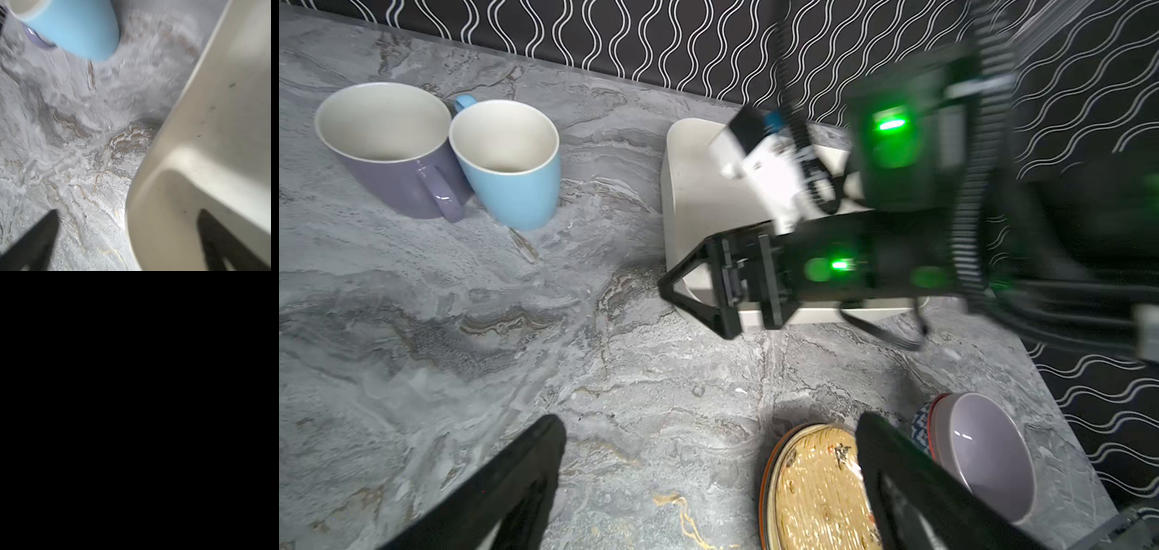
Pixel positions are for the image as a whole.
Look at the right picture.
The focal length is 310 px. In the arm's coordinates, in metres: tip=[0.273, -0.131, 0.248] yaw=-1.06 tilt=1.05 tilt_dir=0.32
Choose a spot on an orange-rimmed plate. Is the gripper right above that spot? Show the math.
Orange-rimmed plate: at (765, 475)
Going straight down, the gripper lands at: (624, 454)
Gap right in the image ~ 0.132 m
Gap up in the image ~ -0.016 m
Image right, in the arm's axes = (cos(yaw), sin(yaw)) = (cos(-1.06), sin(-1.06)) = (0.489, -0.872)
Image up, in the arm's axes = (-sin(yaw), cos(yaw)) = (0.872, 0.489)
Move = gap right * image right + gap up * image up = 0.132 * (0.489, -0.872) + (-0.016) * (0.872, 0.489) = (0.051, -0.123) m
New position = tip + move = (0.273, -0.131) + (0.051, -0.123) = (0.324, -0.254) m
Length of the move = sqrt(0.051**2 + (-0.123)**2) = 0.133 m
Lined up (within 0.02 m)? 0.133 >= 0.02, so no
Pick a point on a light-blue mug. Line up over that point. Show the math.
Light-blue mug: at (511, 175)
Going straight down, the gripper lands at: (624, 454)
Gap right in the image ~ -0.131 m
Gap up in the image ~ 0.187 m
Image right, in the arm's axes = (cos(yaw), sin(yaw)) = (cos(-1.06), sin(-1.06)) = (0.489, -0.872)
Image up, in the arm's axes = (-sin(yaw), cos(yaw)) = (0.872, 0.489)
Move = gap right * image right + gap up * image up = -0.131 * (0.489, -0.872) + 0.187 * (0.872, 0.489) = (0.099, 0.206) m
New position = tip + move = (0.273, -0.131) + (0.099, 0.206) = (0.372, 0.075) m
Length of the move = sqrt(0.099**2 + 0.206**2) = 0.229 m
Lined up before the move (within 0.02 m)? 0.229 >= 0.02, so no
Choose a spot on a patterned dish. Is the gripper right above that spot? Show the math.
Patterned dish: at (919, 424)
Going straight down, the gripper lands at: (624, 454)
Gap right in the image ~ 0.331 m
Gap up in the image ~ 0.028 m
Image right, in the arm's axes = (cos(yaw), sin(yaw)) = (cos(-1.06), sin(-1.06)) = (0.489, -0.872)
Image up, in the arm's axes = (-sin(yaw), cos(yaw)) = (0.872, 0.489)
Move = gap right * image right + gap up * image up = 0.331 * (0.489, -0.872) + 0.028 * (0.872, 0.489) = (0.186, -0.275) m
New position = tip + move = (0.273, -0.131) + (0.186, -0.275) = (0.459, -0.406) m
Length of the move = sqrt(0.186**2 + (-0.275)**2) = 0.332 m
Lined up (within 0.02 m)? 0.332 >= 0.02, so no
